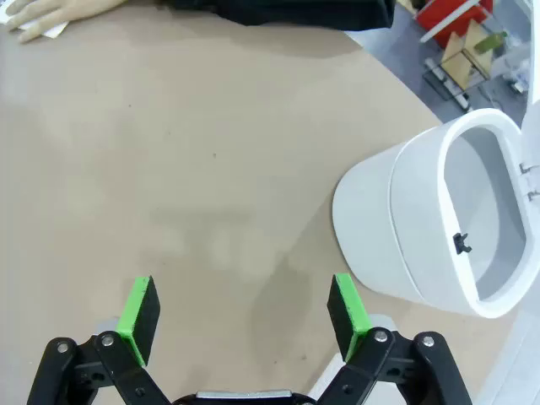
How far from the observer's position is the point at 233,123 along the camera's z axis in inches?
10.04

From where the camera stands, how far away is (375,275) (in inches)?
9.19

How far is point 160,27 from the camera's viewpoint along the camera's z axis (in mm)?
245

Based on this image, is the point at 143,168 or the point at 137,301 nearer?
the point at 137,301

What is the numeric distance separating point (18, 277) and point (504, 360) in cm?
60.6

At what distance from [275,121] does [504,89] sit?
241.0cm

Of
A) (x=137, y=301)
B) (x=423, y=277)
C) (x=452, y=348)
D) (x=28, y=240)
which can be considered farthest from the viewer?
(x=452, y=348)

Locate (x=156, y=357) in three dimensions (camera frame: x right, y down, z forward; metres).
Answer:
(-0.094, 0.121, 0.224)

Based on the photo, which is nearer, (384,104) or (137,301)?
(137,301)

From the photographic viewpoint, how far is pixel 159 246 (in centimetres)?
23.3

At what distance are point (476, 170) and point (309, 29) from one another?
0.708ft

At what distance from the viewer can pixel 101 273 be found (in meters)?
0.219

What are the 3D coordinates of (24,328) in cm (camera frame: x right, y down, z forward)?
(-21.8, 10.4, 19.5)

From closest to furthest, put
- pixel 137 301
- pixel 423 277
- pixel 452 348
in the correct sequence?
pixel 137 301 < pixel 423 277 < pixel 452 348

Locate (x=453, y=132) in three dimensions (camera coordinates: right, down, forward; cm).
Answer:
(10.3, -4.5, 14.8)

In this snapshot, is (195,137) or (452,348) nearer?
(195,137)

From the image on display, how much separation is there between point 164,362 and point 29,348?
0.429 feet

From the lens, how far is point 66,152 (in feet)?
0.716

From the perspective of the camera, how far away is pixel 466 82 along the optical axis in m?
1.354

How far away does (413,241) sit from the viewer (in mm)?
169

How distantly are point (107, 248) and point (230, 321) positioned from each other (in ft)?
0.383

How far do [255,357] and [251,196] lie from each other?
0.138 metres

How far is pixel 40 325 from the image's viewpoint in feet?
0.656
